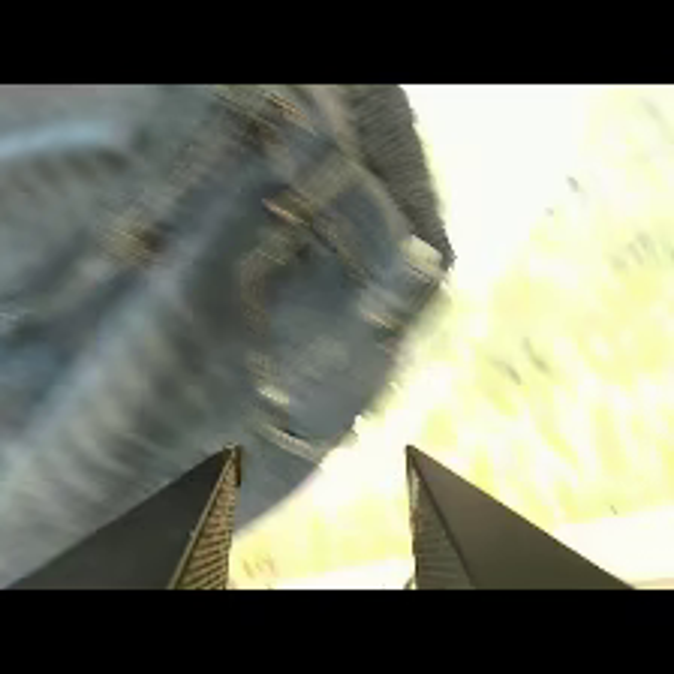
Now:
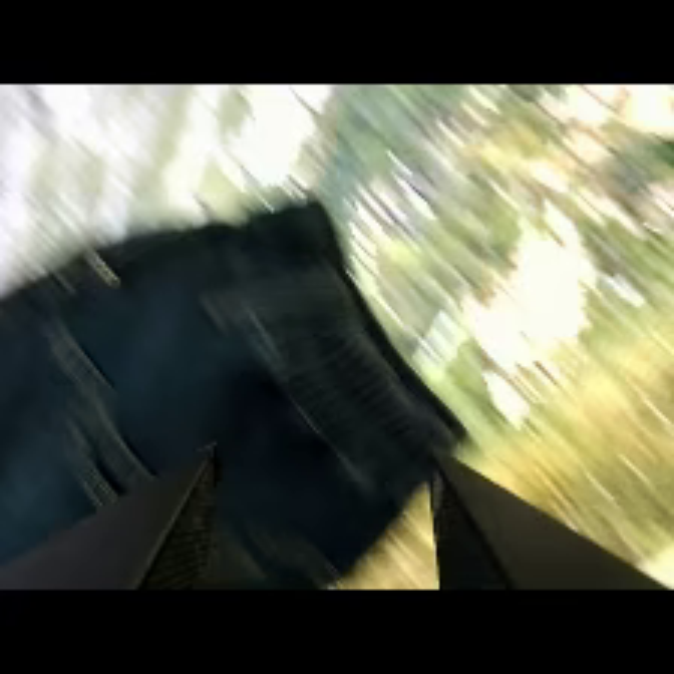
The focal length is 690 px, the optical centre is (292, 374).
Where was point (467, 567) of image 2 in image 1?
on the gripper
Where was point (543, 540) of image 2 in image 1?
on the gripper
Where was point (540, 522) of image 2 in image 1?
on the gripper
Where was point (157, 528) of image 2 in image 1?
on the gripper
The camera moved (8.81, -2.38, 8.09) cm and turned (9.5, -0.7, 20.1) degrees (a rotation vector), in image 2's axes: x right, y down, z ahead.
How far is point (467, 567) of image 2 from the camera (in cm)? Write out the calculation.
In image 1: it moves with the camera, so can't triangulate
Depth ~ 12.0 cm
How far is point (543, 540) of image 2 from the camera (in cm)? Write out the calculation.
In image 1: it moves with the camera, so can't triangulate
Depth ~ 10.6 cm
